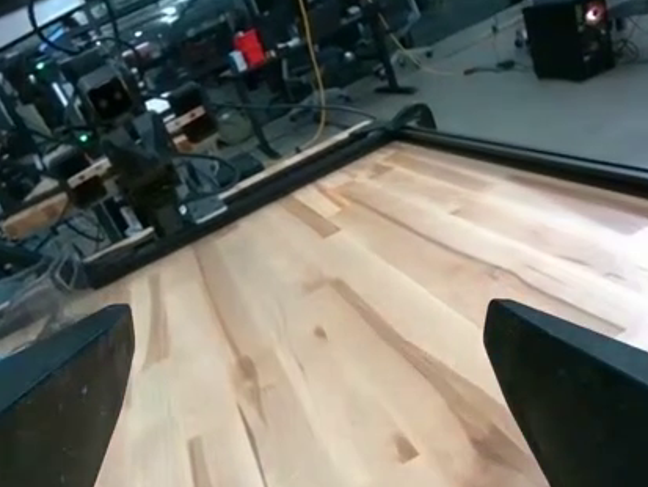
Which one's nearer, the point at x=174, y=329 or the point at x=407, y=43?
The point at x=174, y=329.

Now find how far the point at x=407, y=43 is from the point at x=369, y=137. Round it. Don't use digits.
Five hundred sixty-five centimetres.

Where along the depth axis is the point at x=369, y=137, counting from the camera? Round it. Don't use digits.
Eighty-two centimetres.

